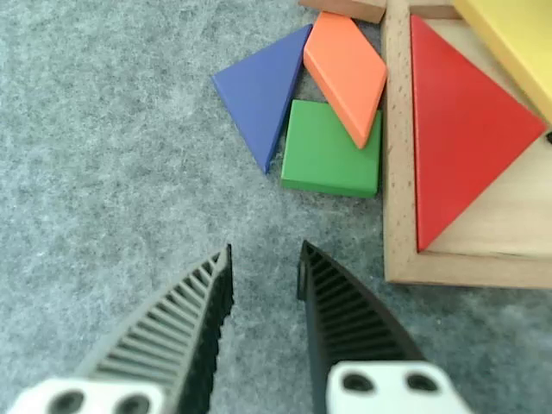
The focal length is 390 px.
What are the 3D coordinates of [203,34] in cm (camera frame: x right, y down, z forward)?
(-2.7, -7.0, 16.3)

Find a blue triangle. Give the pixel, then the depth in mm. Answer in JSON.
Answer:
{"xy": [260, 96], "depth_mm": 150}

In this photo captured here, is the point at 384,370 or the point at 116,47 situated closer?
the point at 384,370

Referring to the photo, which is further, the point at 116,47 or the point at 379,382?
the point at 116,47

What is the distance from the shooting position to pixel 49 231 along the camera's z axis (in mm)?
149

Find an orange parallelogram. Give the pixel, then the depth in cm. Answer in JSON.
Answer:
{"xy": [347, 72], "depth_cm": 14.6}

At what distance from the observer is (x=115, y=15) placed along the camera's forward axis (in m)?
0.167

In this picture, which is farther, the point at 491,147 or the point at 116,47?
the point at 116,47

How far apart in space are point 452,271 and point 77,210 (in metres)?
0.136

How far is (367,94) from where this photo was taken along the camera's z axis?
0.468 ft

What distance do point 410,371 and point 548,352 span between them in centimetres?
9.0

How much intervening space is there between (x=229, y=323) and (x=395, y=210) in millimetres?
69

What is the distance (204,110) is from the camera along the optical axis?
0.156m

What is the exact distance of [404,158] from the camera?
137 mm

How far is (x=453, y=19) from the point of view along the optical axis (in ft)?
0.516

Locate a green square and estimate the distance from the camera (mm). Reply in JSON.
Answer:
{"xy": [329, 155], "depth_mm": 141}

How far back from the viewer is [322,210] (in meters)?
0.145

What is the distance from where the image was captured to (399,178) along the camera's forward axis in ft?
0.444

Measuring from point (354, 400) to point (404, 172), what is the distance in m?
0.086

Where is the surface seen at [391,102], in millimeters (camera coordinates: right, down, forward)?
(45, -36, 142)
